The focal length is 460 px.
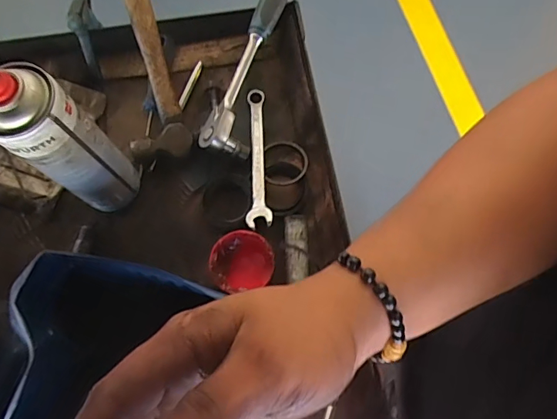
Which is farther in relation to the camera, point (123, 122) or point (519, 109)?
point (123, 122)

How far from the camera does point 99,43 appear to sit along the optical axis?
0.549 meters

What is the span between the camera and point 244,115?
55.1 centimetres

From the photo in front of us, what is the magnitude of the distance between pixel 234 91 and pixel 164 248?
18.9 centimetres

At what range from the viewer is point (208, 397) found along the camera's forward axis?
17.2 centimetres

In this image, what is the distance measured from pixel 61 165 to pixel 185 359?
10.71 inches

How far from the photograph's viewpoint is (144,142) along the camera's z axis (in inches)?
20.09

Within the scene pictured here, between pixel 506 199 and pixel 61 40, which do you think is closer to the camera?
pixel 506 199

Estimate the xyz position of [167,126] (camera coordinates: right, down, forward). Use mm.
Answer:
(-125, -93, 518)

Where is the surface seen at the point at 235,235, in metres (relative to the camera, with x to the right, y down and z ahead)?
(-0.045, 0.027, 0.477)

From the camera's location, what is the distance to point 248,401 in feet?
0.568

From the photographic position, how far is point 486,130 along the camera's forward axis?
0.284m

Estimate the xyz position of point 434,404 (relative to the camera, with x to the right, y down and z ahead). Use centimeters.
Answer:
(13.3, 16.6, 39.1)

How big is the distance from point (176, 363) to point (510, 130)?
0.756 feet

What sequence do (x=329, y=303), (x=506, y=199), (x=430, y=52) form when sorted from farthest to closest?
(x=430, y=52) > (x=506, y=199) > (x=329, y=303)

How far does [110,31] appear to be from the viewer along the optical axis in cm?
55.2

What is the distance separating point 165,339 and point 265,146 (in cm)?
37.4

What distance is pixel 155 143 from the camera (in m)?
0.512

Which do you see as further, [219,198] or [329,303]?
[219,198]

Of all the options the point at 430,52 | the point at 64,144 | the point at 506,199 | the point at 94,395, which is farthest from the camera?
the point at 430,52

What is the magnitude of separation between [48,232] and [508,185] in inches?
18.30

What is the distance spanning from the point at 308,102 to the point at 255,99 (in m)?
0.064

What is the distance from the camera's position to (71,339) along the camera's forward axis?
0.473m
